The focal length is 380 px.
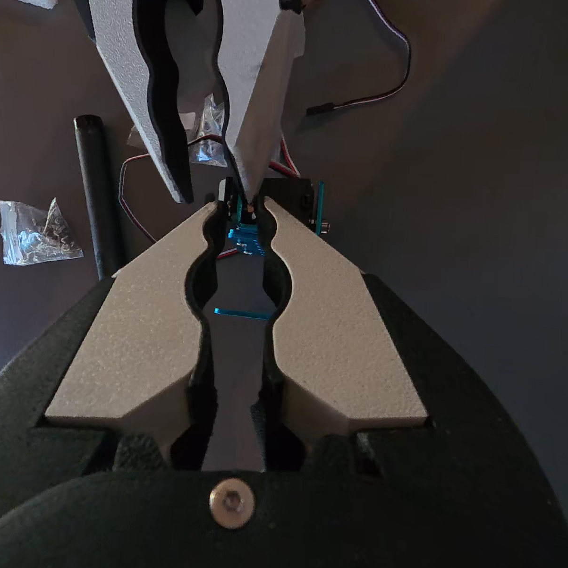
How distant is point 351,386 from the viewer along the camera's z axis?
0.242ft

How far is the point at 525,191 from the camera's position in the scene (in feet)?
0.59

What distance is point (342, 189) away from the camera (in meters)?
0.19

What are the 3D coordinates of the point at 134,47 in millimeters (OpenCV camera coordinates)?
(-51, -81, 115)

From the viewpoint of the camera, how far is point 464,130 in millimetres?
183

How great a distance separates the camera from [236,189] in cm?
14.2

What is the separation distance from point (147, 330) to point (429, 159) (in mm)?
161

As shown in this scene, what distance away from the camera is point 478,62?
180 mm

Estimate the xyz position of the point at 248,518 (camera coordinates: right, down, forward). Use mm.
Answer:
(-5, 30, 54)

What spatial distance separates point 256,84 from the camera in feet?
0.37

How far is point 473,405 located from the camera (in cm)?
7.3

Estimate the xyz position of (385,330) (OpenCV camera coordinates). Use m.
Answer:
(0.021, 0.009, 0.085)

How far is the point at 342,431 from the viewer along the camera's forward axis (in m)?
0.07
